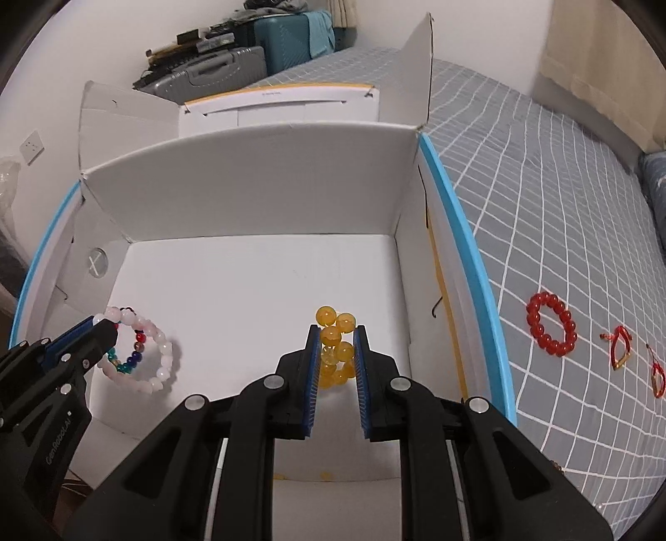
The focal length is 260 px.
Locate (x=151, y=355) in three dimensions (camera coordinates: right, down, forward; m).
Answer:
(-0.175, 0.078, 0.181)

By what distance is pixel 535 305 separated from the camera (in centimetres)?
20.8

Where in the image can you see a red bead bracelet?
[551,330]

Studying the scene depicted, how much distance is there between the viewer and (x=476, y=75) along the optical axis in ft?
2.235

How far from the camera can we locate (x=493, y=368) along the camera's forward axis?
80mm

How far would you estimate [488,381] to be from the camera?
80 millimetres

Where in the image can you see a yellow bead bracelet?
(335, 345)

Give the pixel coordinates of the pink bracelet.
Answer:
(158, 366)

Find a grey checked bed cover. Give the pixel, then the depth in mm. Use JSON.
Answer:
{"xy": [541, 187], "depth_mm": 364}

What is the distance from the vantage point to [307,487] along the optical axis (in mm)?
135

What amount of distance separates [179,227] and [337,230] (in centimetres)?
17.2

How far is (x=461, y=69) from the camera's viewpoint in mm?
701

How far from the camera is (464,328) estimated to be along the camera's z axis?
0.104 m

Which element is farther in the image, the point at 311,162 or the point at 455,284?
the point at 311,162

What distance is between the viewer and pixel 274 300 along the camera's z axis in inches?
8.50

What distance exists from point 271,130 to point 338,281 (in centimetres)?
13.7

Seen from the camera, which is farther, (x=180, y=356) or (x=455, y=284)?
(x=180, y=356)

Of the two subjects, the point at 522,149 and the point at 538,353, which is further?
the point at 522,149

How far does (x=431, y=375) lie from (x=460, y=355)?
0.151 feet

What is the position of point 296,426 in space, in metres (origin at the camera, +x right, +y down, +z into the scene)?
(-0.012, 0.044, 0.062)

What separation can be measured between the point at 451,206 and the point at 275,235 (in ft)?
0.593
